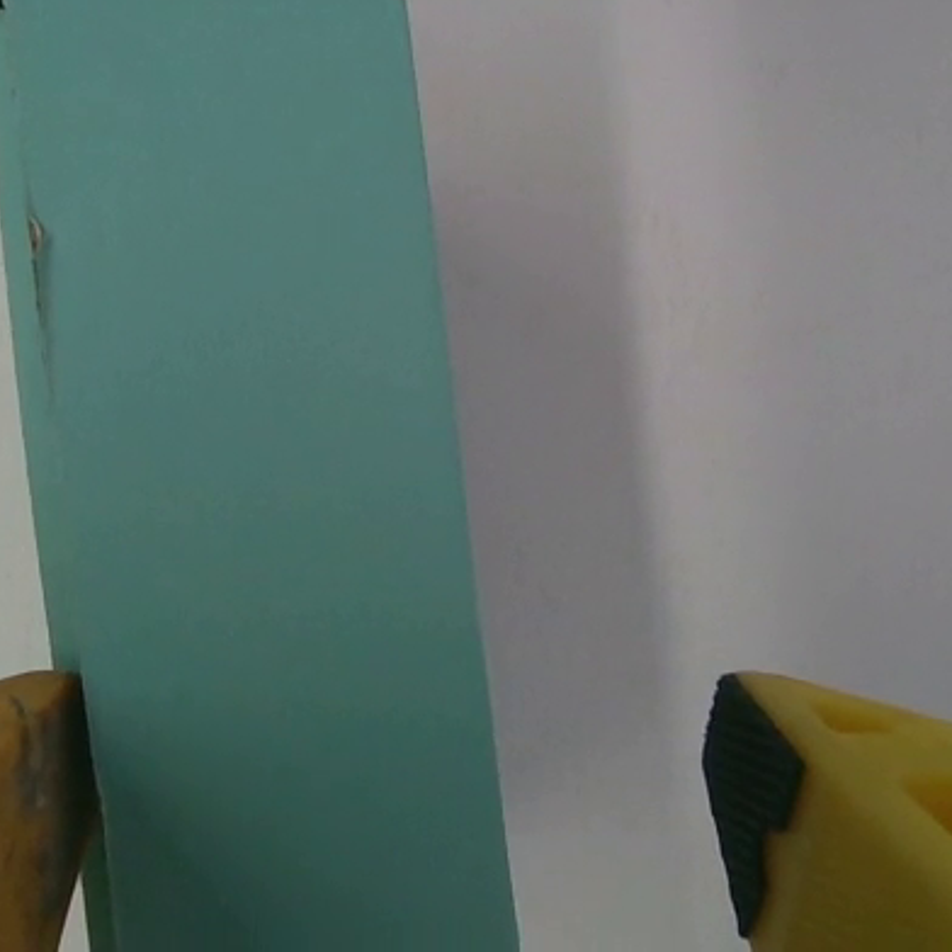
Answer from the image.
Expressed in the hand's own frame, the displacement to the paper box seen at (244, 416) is 0.01 metres left, 0.03 metres up and 0.01 metres forward.
